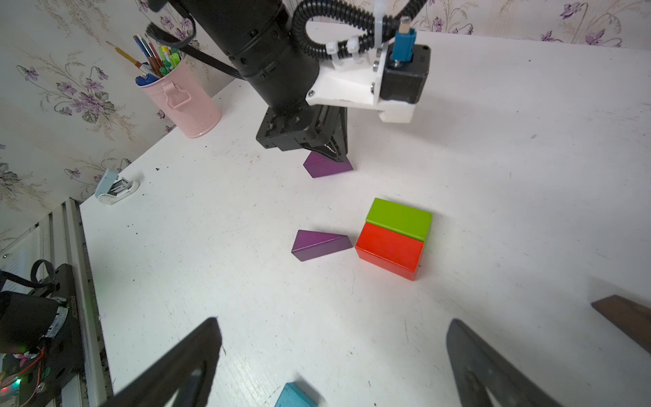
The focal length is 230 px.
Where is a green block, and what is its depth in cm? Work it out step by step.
Position in the image: (394, 216)
Edge pixels: (370, 208), (429, 228)
Apparent size = sqrt((429 - 370)^2 + (228 - 208)^2) = 62 px
Actual size: about 5.9 cm
Depth = focal length * actual size / apparent size = 230 * 5.9 / 62 = 21.9 cm
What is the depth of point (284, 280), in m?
0.263
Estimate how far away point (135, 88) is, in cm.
50.4
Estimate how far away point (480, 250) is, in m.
0.222
